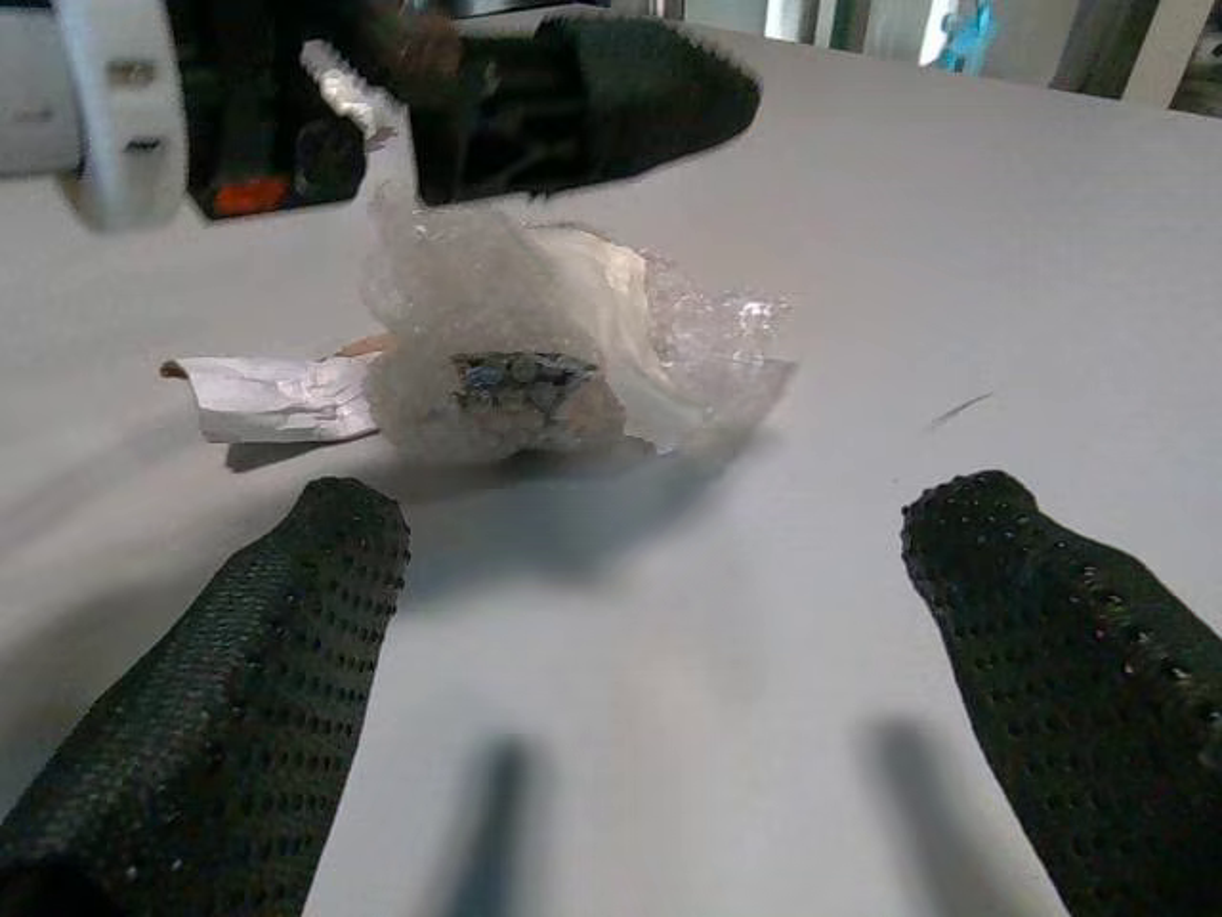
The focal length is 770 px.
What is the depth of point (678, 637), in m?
0.175
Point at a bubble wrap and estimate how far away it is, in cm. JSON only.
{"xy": [485, 297], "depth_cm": 19.7}
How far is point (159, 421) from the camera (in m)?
0.255
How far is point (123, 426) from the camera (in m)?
0.251
